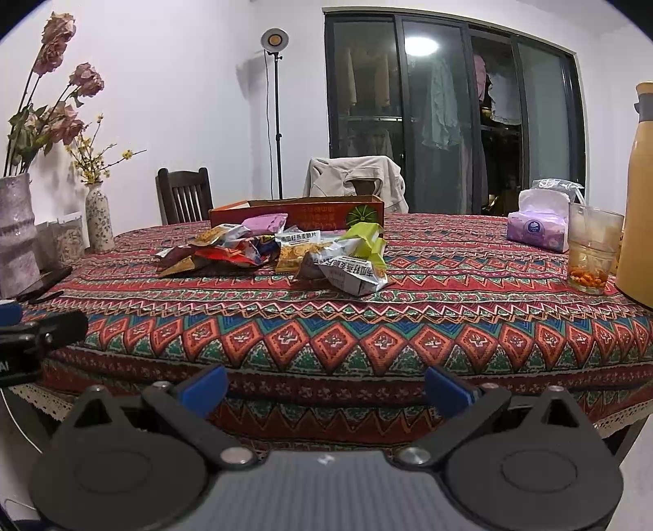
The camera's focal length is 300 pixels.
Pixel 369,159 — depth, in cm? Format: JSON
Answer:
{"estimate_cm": 144.3}
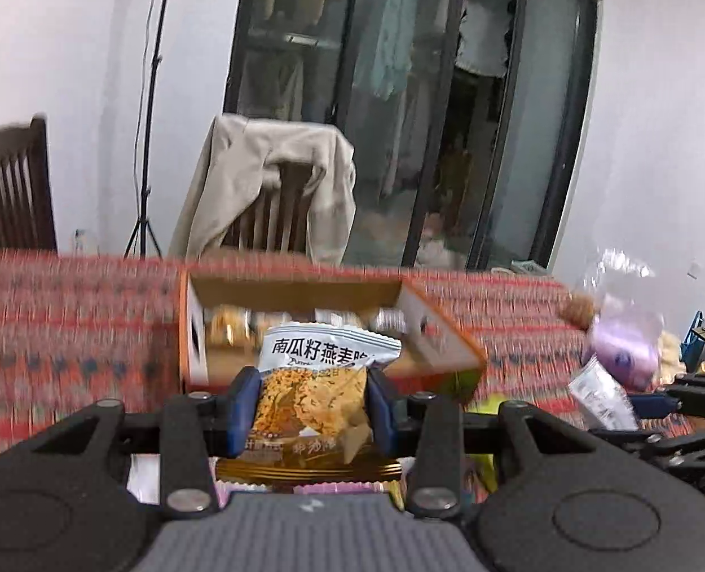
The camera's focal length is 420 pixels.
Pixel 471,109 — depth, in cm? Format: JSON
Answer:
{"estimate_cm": 301.5}
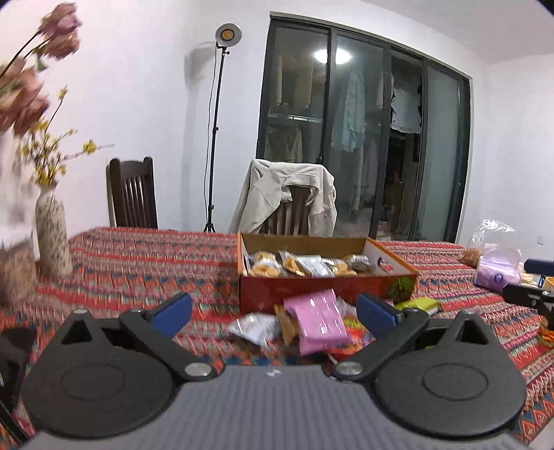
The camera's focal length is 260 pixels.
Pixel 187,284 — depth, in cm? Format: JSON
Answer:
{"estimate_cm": 45.8}
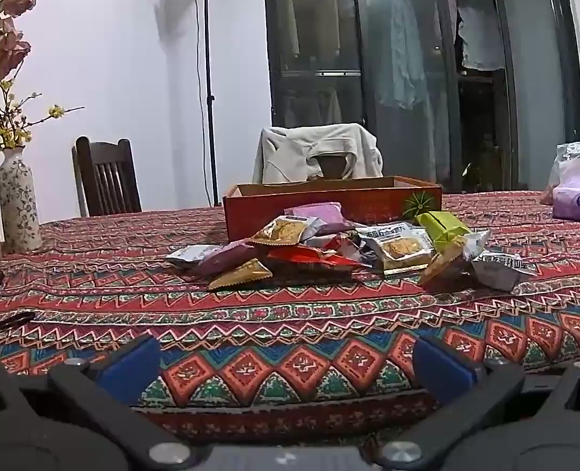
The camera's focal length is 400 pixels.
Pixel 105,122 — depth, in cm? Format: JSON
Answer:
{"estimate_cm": 125.6}
